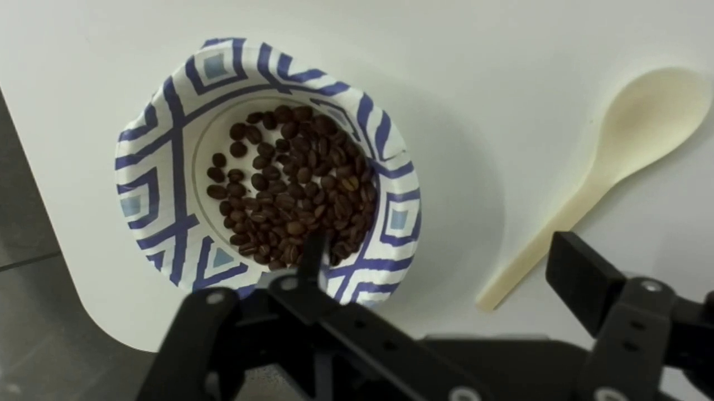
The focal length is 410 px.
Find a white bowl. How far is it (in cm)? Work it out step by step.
Position in the image: (162, 181)
Edges: (115, 156), (418, 182)
Apparent span = √((418 - 115)² + (182 - 156)²) = 304 px
Actual span ≈ 14.0 cm
Depth = focal length · actual span / apparent span = 410 · 14.0 / 304 = 18.9 cm
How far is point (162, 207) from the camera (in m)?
0.21
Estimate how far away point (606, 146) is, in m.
0.18
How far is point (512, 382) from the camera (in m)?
0.08
